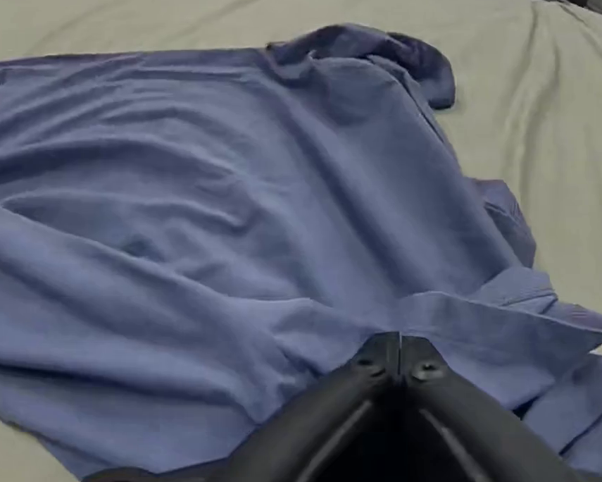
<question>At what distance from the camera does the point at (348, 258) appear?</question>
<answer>Approximately 21.6cm.</answer>
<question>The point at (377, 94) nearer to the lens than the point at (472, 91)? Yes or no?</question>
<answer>yes</answer>
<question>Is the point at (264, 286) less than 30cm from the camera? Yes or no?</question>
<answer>yes</answer>
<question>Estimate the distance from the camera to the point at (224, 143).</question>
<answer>About 26.5cm.</answer>
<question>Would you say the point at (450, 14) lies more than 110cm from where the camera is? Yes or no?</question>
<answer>no</answer>
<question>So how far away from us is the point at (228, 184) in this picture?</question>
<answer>About 23.8cm from the camera.</answer>
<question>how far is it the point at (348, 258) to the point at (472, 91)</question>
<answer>roughly 24.9cm</answer>
